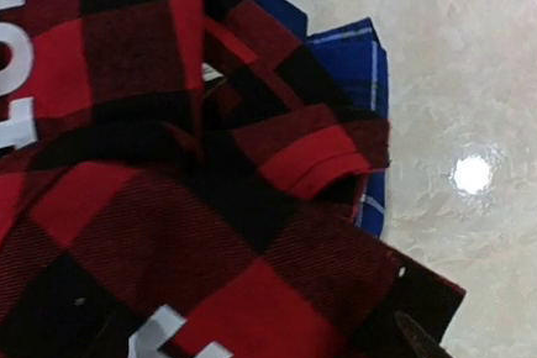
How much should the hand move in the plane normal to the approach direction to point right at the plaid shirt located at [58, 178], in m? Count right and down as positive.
(-0.052, -0.029)
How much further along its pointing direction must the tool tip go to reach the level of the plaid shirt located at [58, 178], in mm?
26
